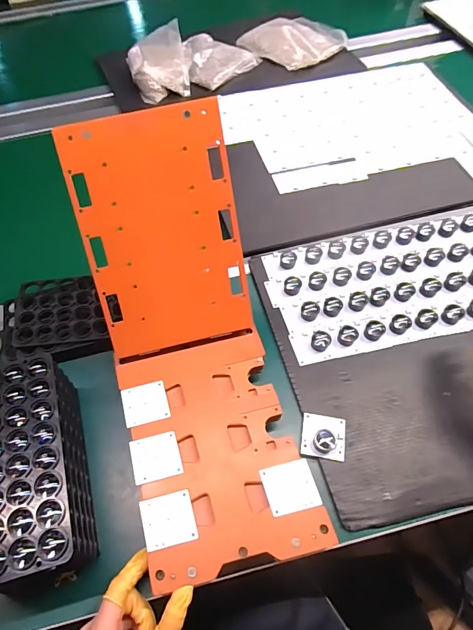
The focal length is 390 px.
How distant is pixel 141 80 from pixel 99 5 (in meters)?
0.512

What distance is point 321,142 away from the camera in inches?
27.54

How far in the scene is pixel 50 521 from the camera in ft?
0.926

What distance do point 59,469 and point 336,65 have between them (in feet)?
2.902

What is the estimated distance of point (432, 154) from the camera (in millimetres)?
682

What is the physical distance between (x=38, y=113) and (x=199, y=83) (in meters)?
0.347

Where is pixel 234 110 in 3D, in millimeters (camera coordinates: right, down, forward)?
(-11, -356, 731)

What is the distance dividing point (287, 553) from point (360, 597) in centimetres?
50.2

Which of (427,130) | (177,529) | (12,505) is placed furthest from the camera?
(427,130)

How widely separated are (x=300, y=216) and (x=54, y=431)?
47.1cm

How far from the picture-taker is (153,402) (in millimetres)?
401

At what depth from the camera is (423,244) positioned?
1.879 feet

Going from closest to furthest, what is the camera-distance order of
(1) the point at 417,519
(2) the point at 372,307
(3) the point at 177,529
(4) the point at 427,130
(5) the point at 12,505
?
1. (5) the point at 12,505
2. (3) the point at 177,529
3. (1) the point at 417,519
4. (2) the point at 372,307
5. (4) the point at 427,130

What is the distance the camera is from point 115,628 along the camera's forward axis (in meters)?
0.285

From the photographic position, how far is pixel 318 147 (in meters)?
0.694

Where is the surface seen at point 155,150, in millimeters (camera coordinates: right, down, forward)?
(-82, -158, 389)

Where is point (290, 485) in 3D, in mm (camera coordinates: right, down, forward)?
(50, 165, 362)

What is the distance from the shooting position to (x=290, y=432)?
0.421 m

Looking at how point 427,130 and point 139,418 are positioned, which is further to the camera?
point 427,130

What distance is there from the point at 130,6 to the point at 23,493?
126.2 centimetres

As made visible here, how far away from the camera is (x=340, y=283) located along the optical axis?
54.0 centimetres

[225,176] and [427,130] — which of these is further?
[427,130]

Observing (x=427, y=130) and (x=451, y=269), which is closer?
(x=451, y=269)
